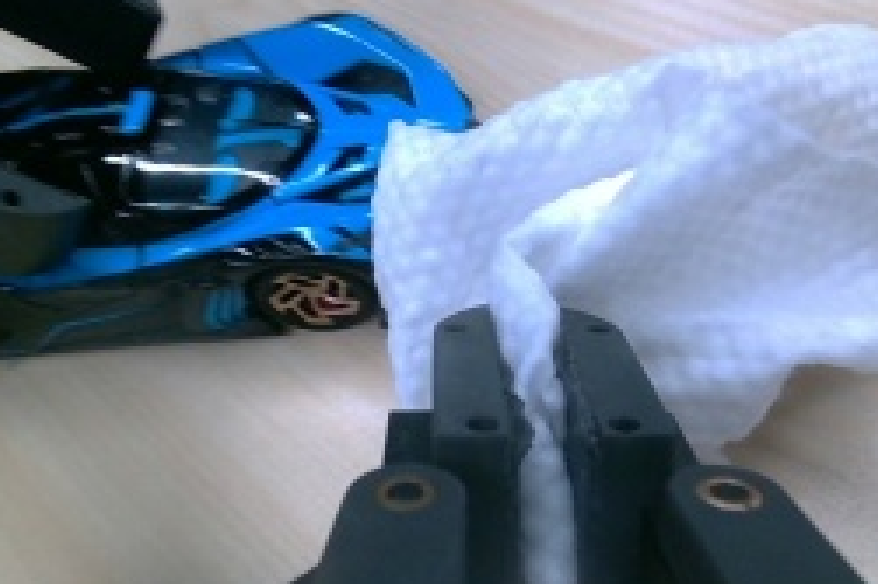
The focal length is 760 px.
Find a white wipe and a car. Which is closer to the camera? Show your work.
White wipe: pixel (697, 197), depth ≈ 8.8 cm
Car: pixel (215, 152), depth ≈ 14.7 cm
Depths: 8.8 < 14.7
Answer: white wipe
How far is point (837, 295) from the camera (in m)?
0.100
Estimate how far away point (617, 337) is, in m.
0.082
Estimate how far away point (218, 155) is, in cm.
14.6
